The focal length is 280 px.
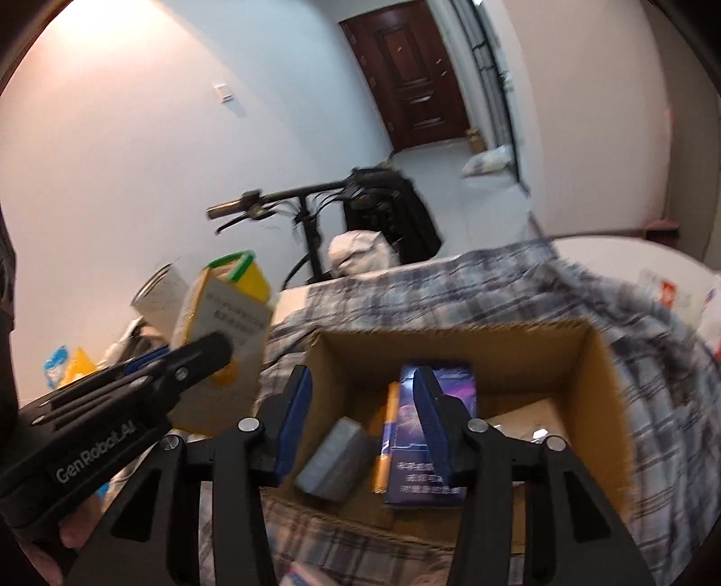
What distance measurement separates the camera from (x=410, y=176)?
2.697 meters

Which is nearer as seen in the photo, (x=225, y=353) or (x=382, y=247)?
(x=225, y=353)

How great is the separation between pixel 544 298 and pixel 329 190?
53.5 centimetres

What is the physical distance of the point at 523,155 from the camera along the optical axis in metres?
1.723

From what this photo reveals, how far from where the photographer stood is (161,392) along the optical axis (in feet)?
0.251

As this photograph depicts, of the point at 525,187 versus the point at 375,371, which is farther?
the point at 525,187

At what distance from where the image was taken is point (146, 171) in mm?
593

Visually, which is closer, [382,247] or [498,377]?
[498,377]

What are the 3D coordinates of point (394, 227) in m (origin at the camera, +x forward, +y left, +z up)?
(1.070, -0.143, 0.294)

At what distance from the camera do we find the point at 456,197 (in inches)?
80.44

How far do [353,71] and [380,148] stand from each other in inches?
42.35

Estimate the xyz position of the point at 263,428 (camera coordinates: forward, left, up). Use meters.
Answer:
(0.072, 0.028, -0.037)

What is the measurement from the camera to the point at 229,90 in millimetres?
870

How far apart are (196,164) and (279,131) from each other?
63.2 cm

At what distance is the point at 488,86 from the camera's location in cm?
174.5

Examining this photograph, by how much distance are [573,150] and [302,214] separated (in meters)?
1.284

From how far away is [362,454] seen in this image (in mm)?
185
